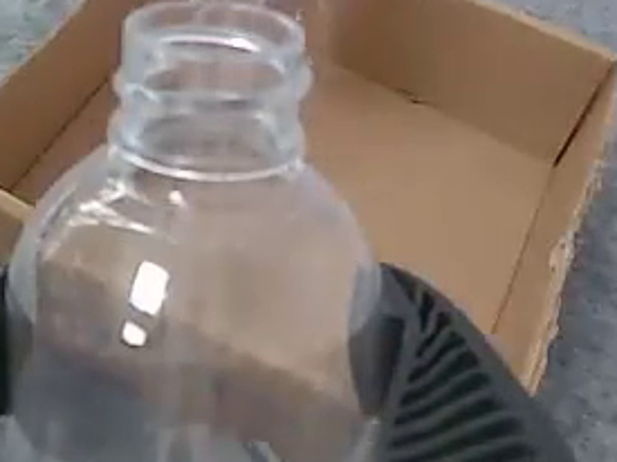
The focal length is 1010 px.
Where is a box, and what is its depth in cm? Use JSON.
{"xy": [456, 111], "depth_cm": 35.3}
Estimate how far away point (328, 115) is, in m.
0.35
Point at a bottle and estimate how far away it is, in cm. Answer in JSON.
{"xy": [191, 290], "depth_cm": 11.4}
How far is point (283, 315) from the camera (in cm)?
11.5
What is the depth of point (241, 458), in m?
0.12
